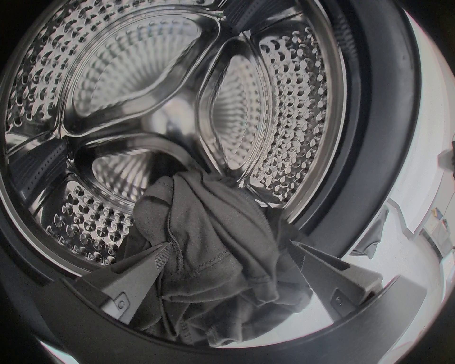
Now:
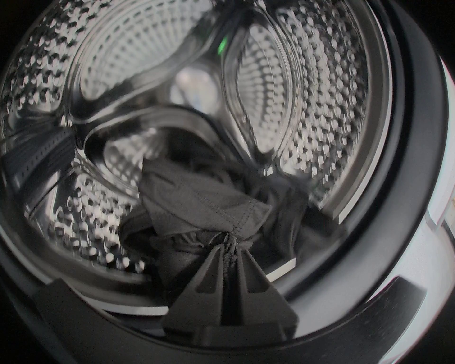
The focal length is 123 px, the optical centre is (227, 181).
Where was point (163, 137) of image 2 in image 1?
[145, 157]
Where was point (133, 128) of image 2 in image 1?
[119, 148]
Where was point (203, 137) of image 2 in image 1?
[179, 158]
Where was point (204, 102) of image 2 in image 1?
[182, 128]
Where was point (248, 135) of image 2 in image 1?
[219, 155]
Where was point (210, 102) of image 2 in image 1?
[187, 129]
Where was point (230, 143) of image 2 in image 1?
[202, 162]
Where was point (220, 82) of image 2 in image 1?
[195, 111]
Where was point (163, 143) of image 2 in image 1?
[145, 161]
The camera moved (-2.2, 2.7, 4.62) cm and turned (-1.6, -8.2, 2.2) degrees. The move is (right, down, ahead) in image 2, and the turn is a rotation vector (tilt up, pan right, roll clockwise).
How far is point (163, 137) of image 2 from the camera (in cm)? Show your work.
Same point in image 1: (145, 157)
Lens distortion: too large to triangulate
Estimated depth ~ 20.1 cm
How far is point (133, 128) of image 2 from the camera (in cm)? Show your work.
Same point in image 1: (119, 148)
Lens distortion: too large to triangulate
Estimated depth ~ 16.8 cm
